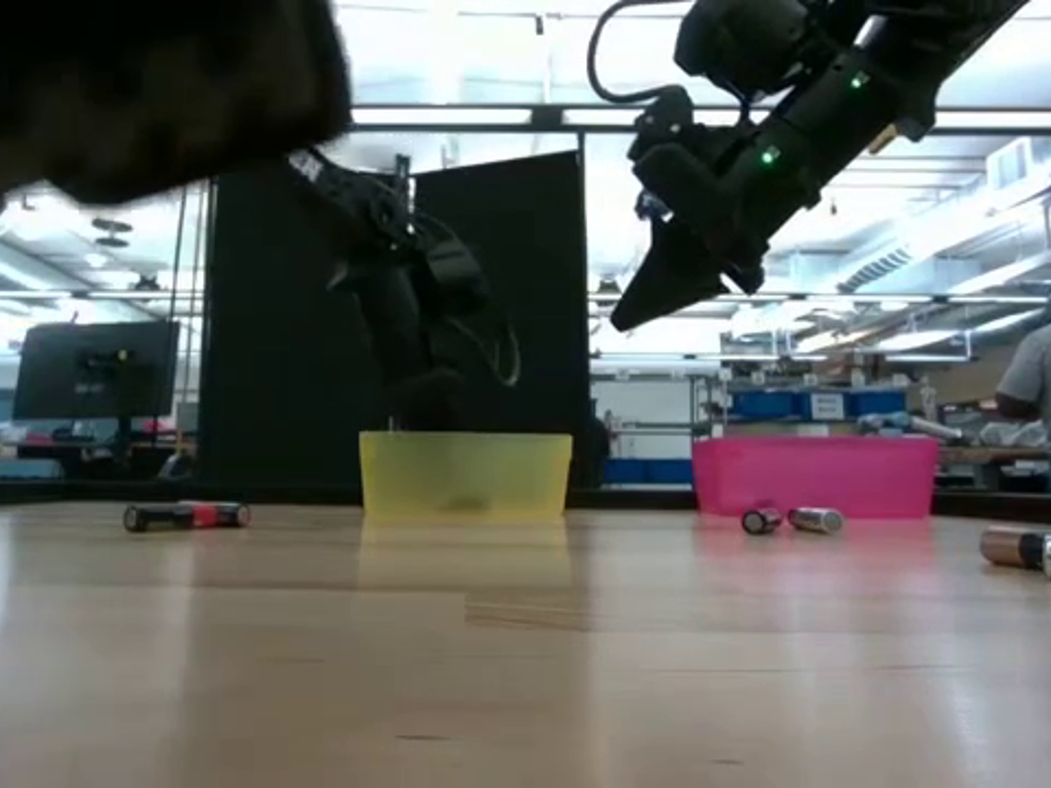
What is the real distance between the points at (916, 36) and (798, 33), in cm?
6.3
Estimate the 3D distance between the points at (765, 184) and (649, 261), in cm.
8.0
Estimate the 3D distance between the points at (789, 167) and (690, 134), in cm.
6.1
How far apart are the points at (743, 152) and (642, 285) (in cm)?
9.8
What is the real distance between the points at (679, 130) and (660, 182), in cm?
7.1
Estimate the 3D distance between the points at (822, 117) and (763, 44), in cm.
5.6
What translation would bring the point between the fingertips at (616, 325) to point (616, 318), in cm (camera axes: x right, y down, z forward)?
-0.1, -0.4, -0.6
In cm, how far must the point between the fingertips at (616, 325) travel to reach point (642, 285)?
3.4
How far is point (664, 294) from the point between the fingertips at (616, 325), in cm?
4.2
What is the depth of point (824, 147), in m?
0.414
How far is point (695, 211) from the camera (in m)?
0.375
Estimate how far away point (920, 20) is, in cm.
40.1
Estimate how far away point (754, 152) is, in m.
0.426
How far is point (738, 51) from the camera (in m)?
0.429
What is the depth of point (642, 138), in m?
0.450
